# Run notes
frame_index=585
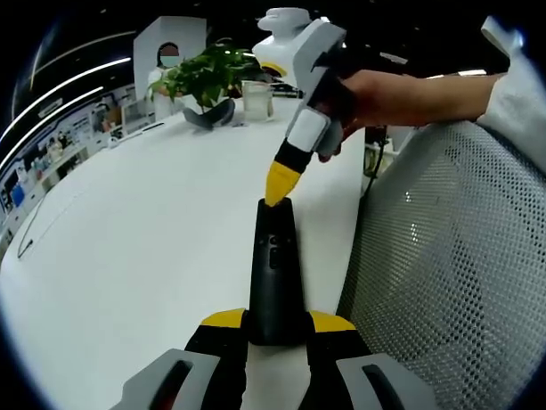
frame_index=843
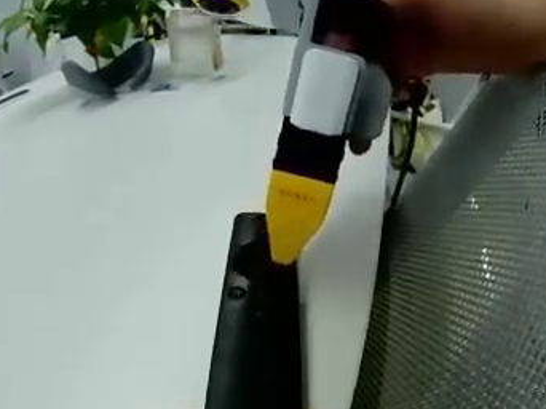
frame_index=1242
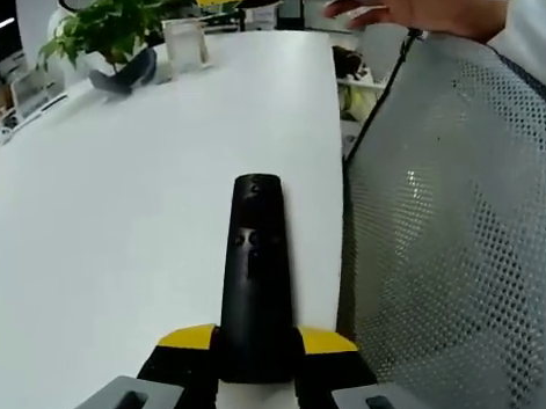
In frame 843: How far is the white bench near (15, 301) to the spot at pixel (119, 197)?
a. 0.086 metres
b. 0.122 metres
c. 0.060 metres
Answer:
b
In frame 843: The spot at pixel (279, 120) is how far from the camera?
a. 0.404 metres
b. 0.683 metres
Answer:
a
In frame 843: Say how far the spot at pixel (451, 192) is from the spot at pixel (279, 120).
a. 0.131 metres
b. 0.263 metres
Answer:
b
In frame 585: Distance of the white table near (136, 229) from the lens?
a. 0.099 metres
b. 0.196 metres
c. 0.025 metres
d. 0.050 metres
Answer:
b
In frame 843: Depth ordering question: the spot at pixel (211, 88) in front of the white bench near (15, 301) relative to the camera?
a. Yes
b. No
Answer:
b
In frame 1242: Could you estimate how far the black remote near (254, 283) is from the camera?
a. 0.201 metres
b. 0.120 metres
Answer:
b
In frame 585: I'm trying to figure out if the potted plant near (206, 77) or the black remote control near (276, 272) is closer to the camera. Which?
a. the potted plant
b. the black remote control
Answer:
b
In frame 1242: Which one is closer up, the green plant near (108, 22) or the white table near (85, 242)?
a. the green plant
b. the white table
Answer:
b
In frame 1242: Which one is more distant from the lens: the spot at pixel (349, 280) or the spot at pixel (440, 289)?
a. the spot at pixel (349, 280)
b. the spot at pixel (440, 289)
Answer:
a
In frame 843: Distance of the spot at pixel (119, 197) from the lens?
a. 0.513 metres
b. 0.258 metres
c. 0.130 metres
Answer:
b
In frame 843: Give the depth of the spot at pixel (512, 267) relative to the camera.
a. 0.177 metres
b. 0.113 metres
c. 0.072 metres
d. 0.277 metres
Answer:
b
